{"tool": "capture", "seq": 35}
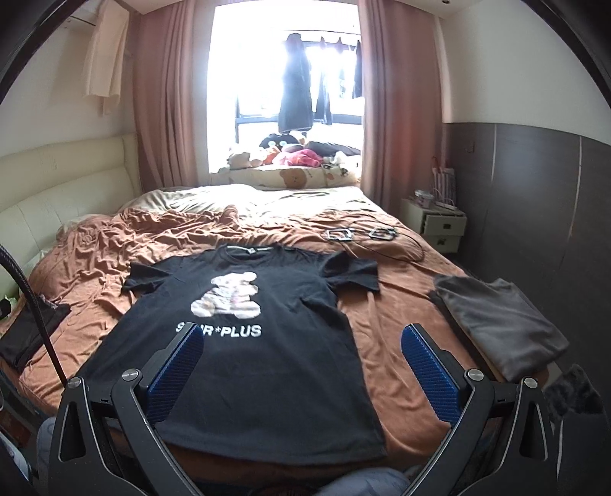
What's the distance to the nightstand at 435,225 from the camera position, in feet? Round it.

About 5 feet from the camera.

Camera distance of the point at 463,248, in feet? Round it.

Estimated at 5 feet.

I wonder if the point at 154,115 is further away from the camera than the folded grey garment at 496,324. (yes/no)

yes

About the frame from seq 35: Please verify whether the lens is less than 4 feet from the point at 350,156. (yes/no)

no

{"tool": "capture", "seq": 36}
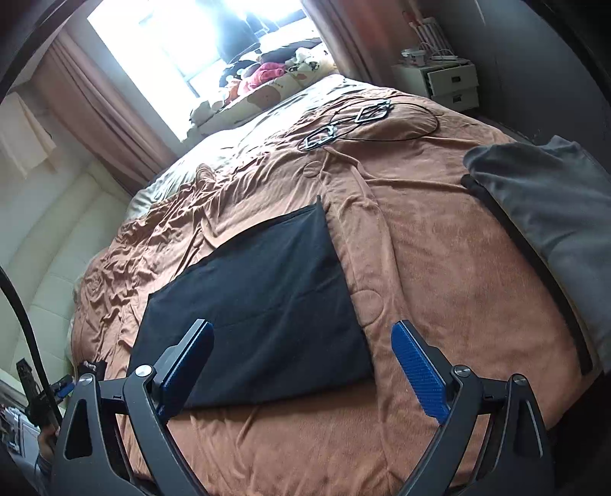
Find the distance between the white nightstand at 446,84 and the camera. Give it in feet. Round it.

Roughly 3 feet.

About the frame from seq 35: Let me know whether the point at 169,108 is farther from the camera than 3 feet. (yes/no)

yes

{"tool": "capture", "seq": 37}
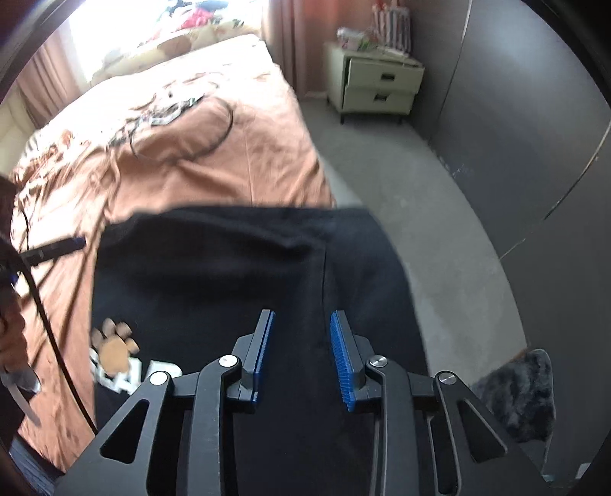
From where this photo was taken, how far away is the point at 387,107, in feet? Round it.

It's 4 feet away.

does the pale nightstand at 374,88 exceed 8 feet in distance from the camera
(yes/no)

no

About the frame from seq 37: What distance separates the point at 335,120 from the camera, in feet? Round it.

It's roughly 4 feet from the lens.

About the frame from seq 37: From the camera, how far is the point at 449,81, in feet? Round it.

Estimated at 3 feet.

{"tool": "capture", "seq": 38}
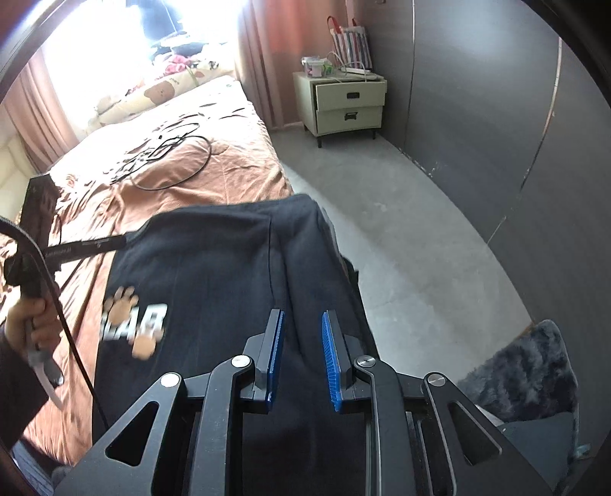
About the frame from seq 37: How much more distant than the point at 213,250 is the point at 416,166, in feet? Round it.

Around 3 feet, I think.

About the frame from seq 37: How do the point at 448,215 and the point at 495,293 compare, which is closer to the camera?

The nearer one is the point at 495,293.

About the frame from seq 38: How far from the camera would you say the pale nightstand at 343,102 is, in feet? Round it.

About 4 feet.

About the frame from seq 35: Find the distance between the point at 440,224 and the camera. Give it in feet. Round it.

About 5 feet.

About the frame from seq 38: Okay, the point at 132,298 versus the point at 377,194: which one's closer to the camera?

The point at 132,298 is in front.

